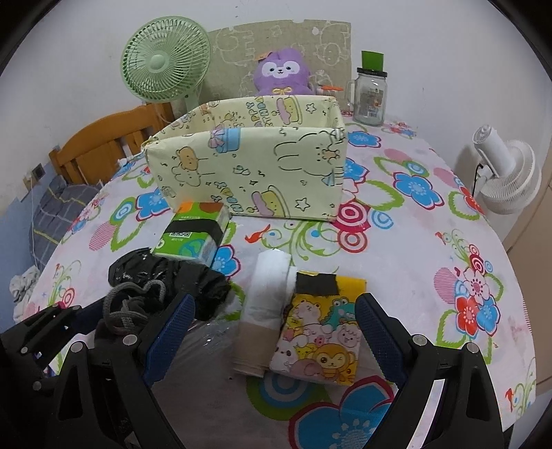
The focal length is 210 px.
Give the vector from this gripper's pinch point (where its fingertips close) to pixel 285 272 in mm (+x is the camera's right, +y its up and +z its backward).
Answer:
(8, 9, -31)

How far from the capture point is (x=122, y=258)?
0.16 m

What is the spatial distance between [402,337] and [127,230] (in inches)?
11.95

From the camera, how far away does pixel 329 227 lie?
20.6 centimetres

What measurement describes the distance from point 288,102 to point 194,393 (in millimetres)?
332

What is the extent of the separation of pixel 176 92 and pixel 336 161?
1.367ft

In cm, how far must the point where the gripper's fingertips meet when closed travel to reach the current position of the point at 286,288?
2.8

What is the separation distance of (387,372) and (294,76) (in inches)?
20.98

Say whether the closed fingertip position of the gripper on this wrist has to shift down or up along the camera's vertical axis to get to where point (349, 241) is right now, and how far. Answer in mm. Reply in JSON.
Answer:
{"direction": "up", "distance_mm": 32}

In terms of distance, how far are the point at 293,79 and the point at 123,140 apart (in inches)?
26.92

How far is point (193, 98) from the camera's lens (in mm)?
428

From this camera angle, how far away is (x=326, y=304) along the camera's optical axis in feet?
0.42

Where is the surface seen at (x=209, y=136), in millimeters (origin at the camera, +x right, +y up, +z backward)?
(-54, 83, -156)

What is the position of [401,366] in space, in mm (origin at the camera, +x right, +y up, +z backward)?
(48, -48, -58)

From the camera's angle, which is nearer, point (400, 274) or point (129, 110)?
point (400, 274)

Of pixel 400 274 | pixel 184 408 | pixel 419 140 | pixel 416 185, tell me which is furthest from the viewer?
pixel 419 140

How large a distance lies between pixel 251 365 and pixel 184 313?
0.06 m

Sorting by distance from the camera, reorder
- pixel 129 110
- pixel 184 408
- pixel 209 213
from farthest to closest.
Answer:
1. pixel 129 110
2. pixel 209 213
3. pixel 184 408

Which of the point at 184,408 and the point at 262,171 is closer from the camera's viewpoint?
the point at 184,408

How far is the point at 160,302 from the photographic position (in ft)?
0.43

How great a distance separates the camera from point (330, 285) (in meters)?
0.14

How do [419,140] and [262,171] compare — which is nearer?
[262,171]

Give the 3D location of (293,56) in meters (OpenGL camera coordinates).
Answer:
(0.047, 0.448, -0.388)

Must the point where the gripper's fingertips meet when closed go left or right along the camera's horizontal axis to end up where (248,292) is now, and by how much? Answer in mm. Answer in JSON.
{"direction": "left", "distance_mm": 20}

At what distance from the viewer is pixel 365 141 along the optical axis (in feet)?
1.13

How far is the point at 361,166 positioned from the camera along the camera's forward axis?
283mm

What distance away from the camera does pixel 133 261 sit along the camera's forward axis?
152 mm
